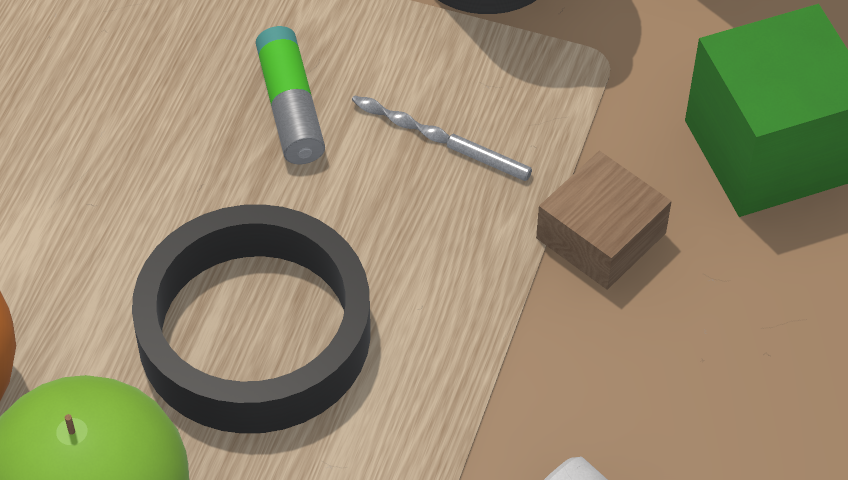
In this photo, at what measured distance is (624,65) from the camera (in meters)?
0.96

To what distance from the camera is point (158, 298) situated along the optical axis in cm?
86.0

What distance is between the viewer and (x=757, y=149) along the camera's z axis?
2.865 ft

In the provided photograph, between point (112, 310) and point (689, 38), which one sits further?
point (689, 38)

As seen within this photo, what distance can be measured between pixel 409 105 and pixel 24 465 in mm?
267

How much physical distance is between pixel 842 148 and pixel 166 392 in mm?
300

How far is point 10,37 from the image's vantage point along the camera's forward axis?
965 mm

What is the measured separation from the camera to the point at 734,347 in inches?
34.39

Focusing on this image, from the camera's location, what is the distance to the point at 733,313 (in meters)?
0.88

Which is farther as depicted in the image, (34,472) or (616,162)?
(616,162)

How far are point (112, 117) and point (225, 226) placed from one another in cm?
9.7

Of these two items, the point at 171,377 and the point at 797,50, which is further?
the point at 797,50

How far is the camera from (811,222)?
910mm

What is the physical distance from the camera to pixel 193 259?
88.0cm

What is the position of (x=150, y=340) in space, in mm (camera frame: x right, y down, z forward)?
(-108, 40, 844)

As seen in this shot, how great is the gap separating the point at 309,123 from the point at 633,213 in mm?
145

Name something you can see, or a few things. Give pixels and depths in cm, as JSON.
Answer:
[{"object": "block", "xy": [603, 219], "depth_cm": 88.0}]

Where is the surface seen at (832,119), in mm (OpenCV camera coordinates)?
(168, -50, 876)
